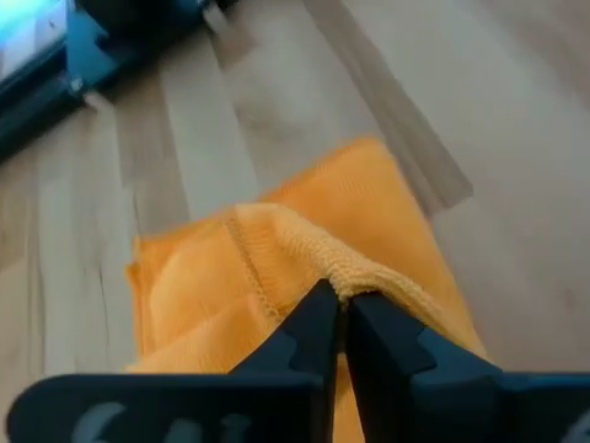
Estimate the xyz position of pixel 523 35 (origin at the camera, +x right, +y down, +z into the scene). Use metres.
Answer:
(0.103, -0.084, 0.177)

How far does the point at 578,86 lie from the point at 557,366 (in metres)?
0.11

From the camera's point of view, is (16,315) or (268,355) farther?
(16,315)

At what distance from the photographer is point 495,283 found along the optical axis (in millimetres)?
143

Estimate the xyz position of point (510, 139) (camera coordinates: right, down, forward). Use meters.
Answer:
(0.088, -0.033, 0.161)

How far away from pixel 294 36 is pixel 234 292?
0.16 m

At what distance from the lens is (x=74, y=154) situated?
29.3cm

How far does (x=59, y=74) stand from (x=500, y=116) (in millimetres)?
326

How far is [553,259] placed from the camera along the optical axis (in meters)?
0.14

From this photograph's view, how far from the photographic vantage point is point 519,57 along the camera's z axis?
0.570ft

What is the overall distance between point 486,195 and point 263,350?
0.413 feet

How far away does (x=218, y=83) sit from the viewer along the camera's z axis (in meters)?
0.26

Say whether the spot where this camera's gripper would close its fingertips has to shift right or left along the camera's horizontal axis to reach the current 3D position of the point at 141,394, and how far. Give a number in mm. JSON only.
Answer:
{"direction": "left", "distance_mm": 25}

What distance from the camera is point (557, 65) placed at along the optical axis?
165mm

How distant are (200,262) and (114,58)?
190 mm

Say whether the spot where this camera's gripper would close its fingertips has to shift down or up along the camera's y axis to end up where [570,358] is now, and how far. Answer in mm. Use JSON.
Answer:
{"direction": "down", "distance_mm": 24}

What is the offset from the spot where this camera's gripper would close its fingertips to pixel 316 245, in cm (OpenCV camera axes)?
(-0.5, -1.3, 1.0)

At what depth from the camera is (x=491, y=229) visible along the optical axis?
15.1cm

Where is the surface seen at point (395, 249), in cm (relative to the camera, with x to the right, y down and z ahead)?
(4.0, 1.1, 15.8)

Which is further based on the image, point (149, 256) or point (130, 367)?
point (149, 256)

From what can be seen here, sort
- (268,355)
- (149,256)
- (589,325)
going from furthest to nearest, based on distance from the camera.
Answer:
(149,256) → (589,325) → (268,355)

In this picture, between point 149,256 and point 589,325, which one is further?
point 149,256

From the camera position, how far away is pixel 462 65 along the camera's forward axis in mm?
184

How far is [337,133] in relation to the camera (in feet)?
0.65

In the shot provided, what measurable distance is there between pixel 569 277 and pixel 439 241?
0.04 m

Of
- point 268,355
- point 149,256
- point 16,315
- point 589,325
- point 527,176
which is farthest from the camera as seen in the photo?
point 16,315

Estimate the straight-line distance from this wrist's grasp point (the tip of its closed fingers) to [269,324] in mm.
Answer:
44
